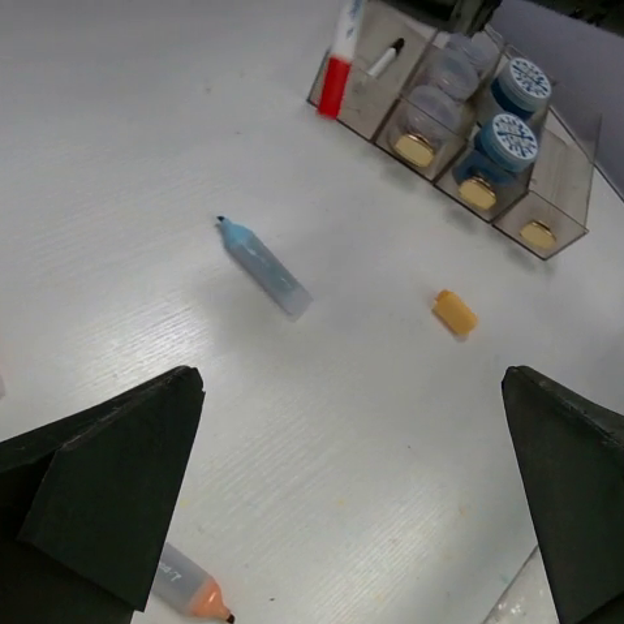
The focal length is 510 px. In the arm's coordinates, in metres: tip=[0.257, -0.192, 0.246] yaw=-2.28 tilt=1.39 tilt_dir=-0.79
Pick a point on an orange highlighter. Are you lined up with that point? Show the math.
Orange highlighter: at (183, 585)
Spot straight below the gripper: (222, 493)
Gap right in the picture ≈ -0.018 m
Gap up in the picture ≈ -0.055 m
Picture right, in the arm's axes = (cos(yaw), sin(yaw)) = (cos(-2.28), sin(-2.28)) = (-0.651, -0.759)
Picture up, in the arm's axes = (-sin(yaw), cos(yaw)) = (0.759, -0.651)
Move = gap right * picture right + gap up * picture up = -0.018 * (-0.651, -0.759) + (-0.055) * (0.759, -0.651) = (-0.030, 0.049) m
New position = tip + move = (0.257, -0.192) + (-0.030, 0.049) = (0.227, -0.143) m
Distance to move = sqrt((-0.030)^2 + 0.049^2) = 0.057 m
Lined up (within 0.02 m)? 0.057 >= 0.02, so no
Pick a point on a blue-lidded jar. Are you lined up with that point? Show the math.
Blue-lidded jar: at (504, 150)
Spot straight below the gripper: (222, 493)
Gap right in the picture ≈ 0.225 m
Gap up in the picture ≈ 0.334 m
Picture right, in the arm's axes = (cos(yaw), sin(yaw)) = (cos(-2.28), sin(-2.28)) = (-0.651, -0.759)
Picture up, in the arm's axes = (-sin(yaw), cos(yaw)) = (0.759, -0.651)
Move = gap right * picture right + gap up * picture up = 0.225 * (-0.651, -0.759) + 0.334 * (0.759, -0.651) = (0.107, -0.388) m
New position = tip + move = (0.257, -0.192) + (0.107, -0.388) = (0.364, -0.580) m
Distance to move = sqrt(0.107^2 + (-0.388)^2) = 0.402 m
Lined up (within 0.02 m)? 0.402 >= 0.02, so no
